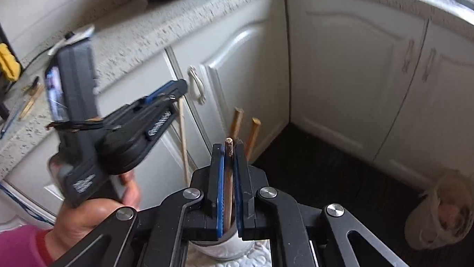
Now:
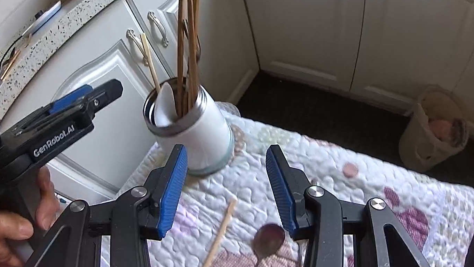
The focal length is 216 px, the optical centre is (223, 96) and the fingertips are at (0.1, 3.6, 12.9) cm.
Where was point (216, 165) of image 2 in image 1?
[234, 256]
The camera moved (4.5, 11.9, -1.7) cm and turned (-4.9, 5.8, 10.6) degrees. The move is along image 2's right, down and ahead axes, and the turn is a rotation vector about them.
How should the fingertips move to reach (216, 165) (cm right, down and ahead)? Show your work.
Match in image 1: (234, 256)
Lens distortion: too large to triangulate
Estimated depth ~ 31.0 cm
Right of the camera ~ -0.9 cm
Down from the camera ~ 10.4 cm
Offset = (right, down, depth) - fingertips = (-0.9, 10.4, 31.0) - (0.1, 3.6, 12.9) = (-1.0, 6.8, 18.1) cm
Would closing now pinch that exact spot? no
